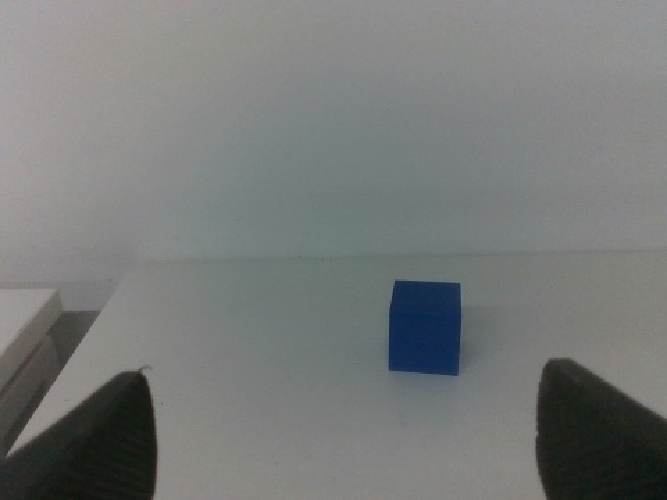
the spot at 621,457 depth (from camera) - 9 centimetres
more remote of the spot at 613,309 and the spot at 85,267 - The spot at 85,267
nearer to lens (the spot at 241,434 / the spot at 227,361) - The spot at 241,434
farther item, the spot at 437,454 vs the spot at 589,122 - The spot at 589,122
